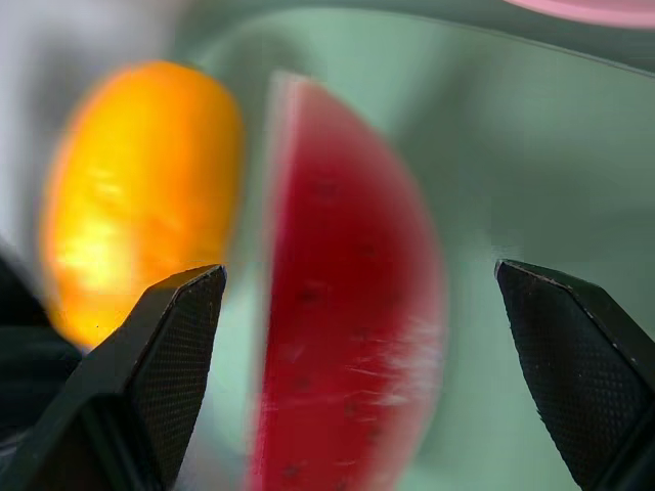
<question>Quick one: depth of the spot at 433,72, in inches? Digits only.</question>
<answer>4.9</answer>
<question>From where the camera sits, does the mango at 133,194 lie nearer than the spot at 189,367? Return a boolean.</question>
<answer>False</answer>
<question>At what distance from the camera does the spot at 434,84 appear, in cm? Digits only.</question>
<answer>12.4</answer>
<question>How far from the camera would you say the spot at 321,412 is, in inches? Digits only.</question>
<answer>3.4</answer>
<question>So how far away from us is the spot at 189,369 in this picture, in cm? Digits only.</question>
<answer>7.6</answer>
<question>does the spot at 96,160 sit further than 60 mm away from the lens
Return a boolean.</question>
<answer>True</answer>
